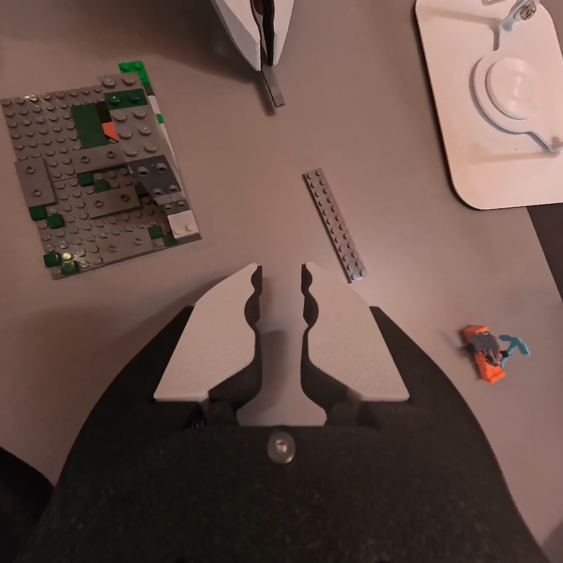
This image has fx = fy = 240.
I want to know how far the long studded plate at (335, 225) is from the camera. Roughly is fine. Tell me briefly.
Maybe 191 mm.
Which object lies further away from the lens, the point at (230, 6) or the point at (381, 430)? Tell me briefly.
The point at (230, 6) is further.
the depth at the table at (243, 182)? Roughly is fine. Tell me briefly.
Its depth is about 184 mm.
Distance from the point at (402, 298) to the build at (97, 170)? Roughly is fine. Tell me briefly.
Approximately 246 mm.
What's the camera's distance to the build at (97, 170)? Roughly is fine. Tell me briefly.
It's roughly 162 mm from the lens.
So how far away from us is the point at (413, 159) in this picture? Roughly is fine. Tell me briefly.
212 mm or so.
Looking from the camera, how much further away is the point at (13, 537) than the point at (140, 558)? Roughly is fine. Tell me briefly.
Just about 89 mm.
